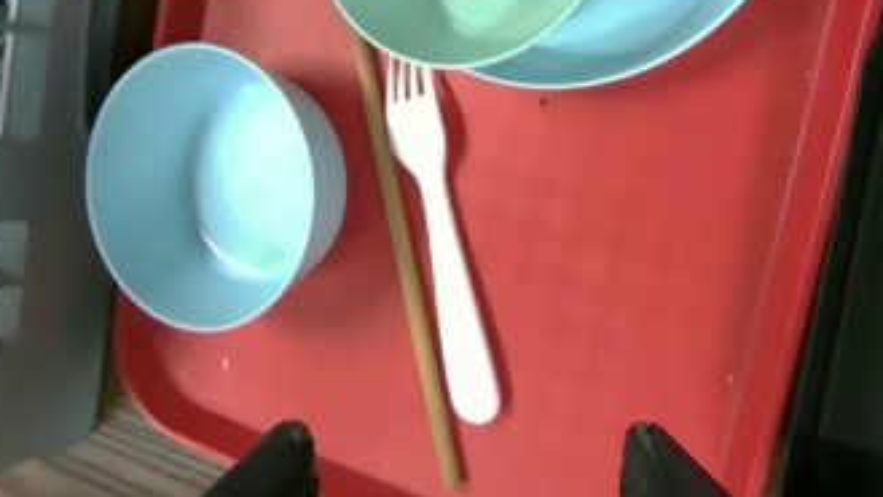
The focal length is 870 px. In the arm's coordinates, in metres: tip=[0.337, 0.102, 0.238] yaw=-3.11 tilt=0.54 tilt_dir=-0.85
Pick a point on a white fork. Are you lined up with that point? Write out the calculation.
White fork: pixel (411, 100)
Spot straight below the gripper: (707, 225)
Offset right in the image ≈ -0.118 m
Offset up in the image ≈ 0.048 m
Image right, in the arm's axes = (cos(yaw), sin(yaw)) = (cos(-3.11), sin(-3.11)) = (-1.000, -0.032)
Image up, in the arm's axes = (-sin(yaw), cos(yaw)) = (0.032, -1.000)
Move = offset right × image right + offset up × image up = -0.118 × (-1.000, -0.032) + 0.048 × (0.032, -1.000) = (0.120, -0.044) m
New position = tip + move = (0.337, 0.102) + (0.120, -0.044) = (0.457, 0.058) m
Distance to move = √(0.120² + (-0.044)²) = 0.128 m
Lined up (within 0.02 m)? 0.128 ≥ 0.02, so no
